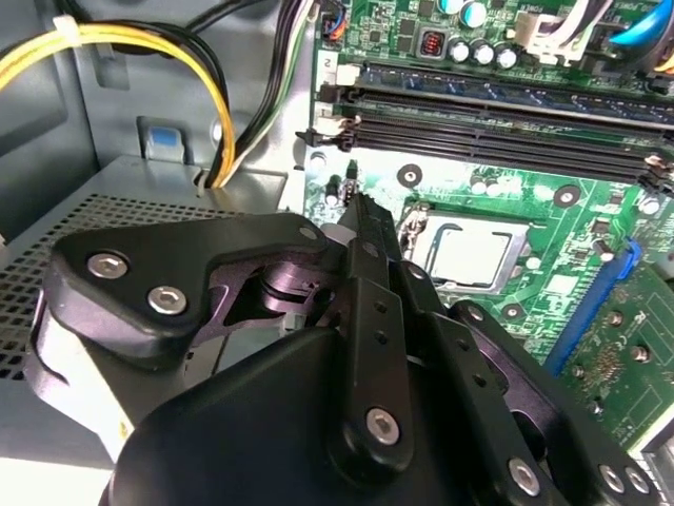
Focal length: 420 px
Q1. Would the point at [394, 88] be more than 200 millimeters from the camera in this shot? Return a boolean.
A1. False

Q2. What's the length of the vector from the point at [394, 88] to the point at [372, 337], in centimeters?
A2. The distance is about 9.7 centimeters.

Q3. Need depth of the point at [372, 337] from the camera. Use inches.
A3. Looks like 3.3 inches.

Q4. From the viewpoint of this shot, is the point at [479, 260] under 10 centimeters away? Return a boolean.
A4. False

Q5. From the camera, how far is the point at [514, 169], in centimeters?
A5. Estimated at 18.6 centimeters.

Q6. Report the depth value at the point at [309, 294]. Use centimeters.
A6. Estimated at 11.8 centimeters.

